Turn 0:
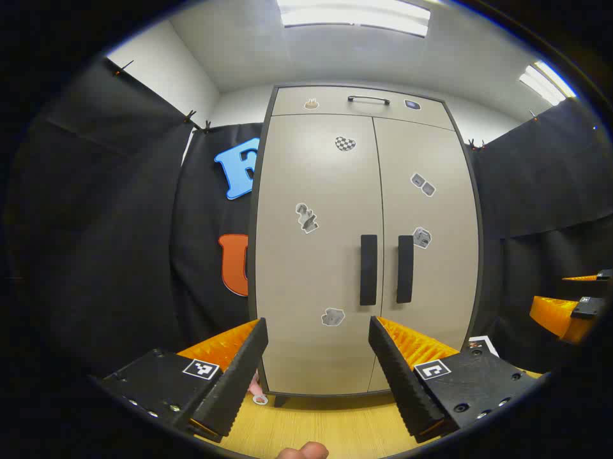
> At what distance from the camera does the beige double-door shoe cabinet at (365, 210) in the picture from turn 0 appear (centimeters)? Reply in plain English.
The beige double-door shoe cabinet at (365, 210) in the picture from turn 0 sits about 36.8 centimeters away.
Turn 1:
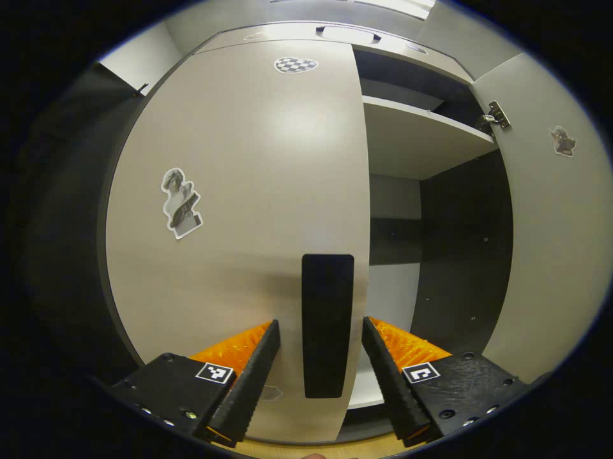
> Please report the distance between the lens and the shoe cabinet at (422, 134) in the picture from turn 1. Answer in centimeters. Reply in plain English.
Looks like 20.7 centimeters.
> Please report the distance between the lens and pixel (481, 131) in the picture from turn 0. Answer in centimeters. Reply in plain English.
112.5 centimeters from the camera.
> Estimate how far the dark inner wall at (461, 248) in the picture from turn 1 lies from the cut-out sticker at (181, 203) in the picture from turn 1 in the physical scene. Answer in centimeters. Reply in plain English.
Straight line: 41.8 centimeters.
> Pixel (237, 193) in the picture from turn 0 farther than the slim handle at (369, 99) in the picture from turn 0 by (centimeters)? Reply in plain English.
Roughly 44.7 centimeters.
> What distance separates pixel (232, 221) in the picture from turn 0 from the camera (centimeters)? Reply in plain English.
The camera is 82.7 centimeters from pixel (232, 221) in the picture from turn 0.
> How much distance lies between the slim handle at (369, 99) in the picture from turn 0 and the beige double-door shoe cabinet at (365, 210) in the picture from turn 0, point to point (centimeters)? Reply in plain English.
The distance is about 35.1 centimeters.
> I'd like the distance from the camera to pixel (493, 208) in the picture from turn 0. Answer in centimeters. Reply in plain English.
The camera is 71.5 centimeters from pixel (493, 208) in the picture from turn 0.
